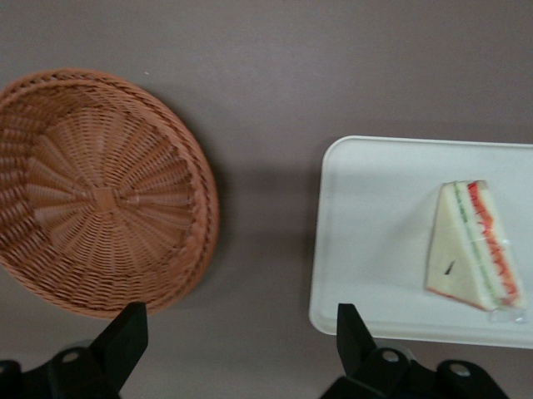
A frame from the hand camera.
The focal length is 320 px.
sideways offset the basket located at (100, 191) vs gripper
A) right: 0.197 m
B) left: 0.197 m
B) left: 0.197 m
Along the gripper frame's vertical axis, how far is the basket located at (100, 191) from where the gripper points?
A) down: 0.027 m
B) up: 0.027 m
B) up: 0.027 m
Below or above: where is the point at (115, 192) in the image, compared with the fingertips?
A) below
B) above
B) above
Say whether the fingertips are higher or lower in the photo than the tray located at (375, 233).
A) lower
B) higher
A) lower
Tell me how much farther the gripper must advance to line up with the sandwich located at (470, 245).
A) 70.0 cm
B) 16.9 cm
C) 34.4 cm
B) 16.9 cm
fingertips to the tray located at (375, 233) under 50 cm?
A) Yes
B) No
A) Yes
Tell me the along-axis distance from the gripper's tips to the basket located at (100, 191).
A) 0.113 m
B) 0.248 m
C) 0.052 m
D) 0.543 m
B) 0.248 m
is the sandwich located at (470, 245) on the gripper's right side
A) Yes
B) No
A) Yes
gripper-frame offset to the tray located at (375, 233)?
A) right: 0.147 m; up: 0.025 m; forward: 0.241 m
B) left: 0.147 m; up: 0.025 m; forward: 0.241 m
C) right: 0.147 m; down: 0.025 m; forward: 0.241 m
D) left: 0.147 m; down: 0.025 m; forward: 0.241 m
C) right: 0.147 m; down: 0.025 m; forward: 0.241 m
